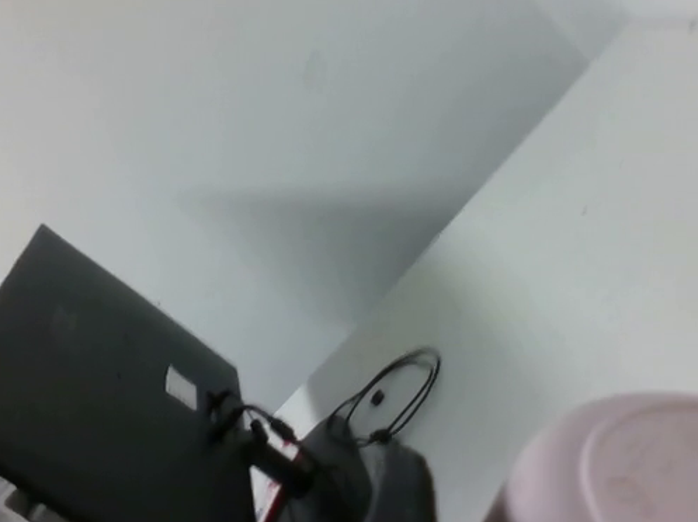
How much more distant than the point at (573,218) is the point at (548,107)? Roughly is fine. Answer in a sentence.
Answer:
From the viewpoint, the point at (548,107) is farther than the point at (573,218) by approximately 0.4 meters.
Judging by depth only, is the point at (211,93) nearer to the viewer than the point at (693,11)?
Answer:
Nope
From this vantage point, how far off is the point at (285,97)? Roughly is fine. Answer in a sentence.
Answer:
The estimated depth of the point at (285,97) from the camera is 1.3 meters.
Estimate how far from the lens the point at (107,192) is. Roughly is fine. Answer in a sentence.
Answer:
The camera is separated from the point at (107,192) by 1.3 meters.
Checking: how far is the point at (108,44) from my camera right now? Roughly is fine. Tell me briefly.
Answer:
The depth of the point at (108,44) is 1.2 meters.
dist the point at (693,11) to the point at (573,218)? Roughly is fine. Answer in a sentence.
Answer:
Measured point to point, the point at (693,11) and the point at (573,218) are 0.3 meters apart.
